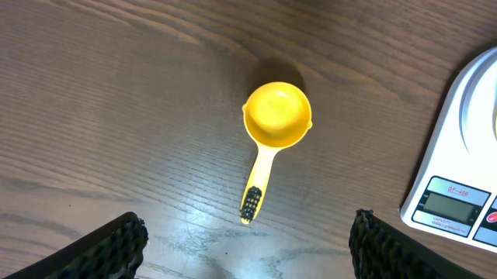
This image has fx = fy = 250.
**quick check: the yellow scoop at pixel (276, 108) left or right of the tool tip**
right

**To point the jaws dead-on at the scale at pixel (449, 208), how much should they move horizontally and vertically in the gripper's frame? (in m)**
right 0.213 m and down 0.111 m

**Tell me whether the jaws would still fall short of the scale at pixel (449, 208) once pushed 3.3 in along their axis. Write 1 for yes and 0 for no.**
1

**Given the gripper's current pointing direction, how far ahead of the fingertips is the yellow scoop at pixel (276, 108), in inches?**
7.2 in

